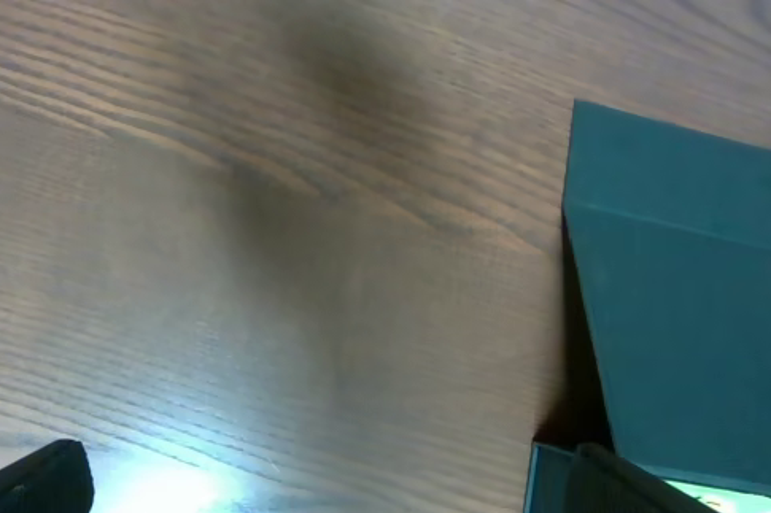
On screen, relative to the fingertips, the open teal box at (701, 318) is higher.
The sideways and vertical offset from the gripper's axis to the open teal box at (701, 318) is 25 cm to the right and 9 cm down.
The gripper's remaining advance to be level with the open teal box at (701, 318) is 22 cm.
